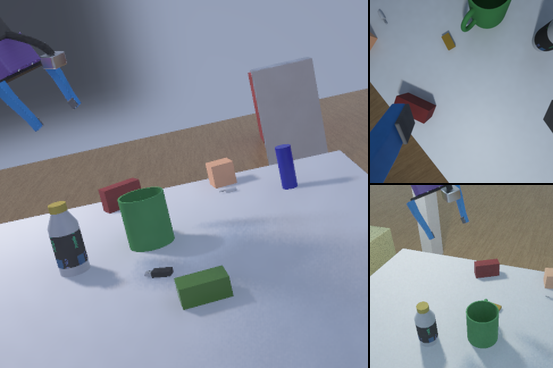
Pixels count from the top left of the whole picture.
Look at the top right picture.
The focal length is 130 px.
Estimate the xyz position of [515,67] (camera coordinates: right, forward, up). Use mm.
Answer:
(126, 305, 56)

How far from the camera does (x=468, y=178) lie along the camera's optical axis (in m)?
0.365

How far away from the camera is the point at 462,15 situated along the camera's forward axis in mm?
306

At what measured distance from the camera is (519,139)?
32.8 centimetres

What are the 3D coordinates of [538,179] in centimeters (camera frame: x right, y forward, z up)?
(19.9, 33.5, -22.6)

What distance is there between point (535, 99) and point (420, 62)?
296 millimetres

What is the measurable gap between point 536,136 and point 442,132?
23.8 centimetres

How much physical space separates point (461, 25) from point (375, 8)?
248 mm

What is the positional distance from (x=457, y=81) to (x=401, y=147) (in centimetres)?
101.9

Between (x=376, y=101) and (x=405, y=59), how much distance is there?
91.2cm

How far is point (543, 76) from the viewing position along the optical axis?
29.8cm

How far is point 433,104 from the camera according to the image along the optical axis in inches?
13.57

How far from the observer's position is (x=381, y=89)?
1.197ft

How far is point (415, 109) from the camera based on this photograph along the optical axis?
0.994 ft

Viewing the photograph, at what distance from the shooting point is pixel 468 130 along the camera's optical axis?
345mm

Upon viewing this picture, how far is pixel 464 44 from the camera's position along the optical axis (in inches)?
12.38

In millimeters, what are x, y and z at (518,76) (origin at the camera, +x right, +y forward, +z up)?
(134, 307, 35)

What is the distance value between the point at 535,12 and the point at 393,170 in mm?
1406
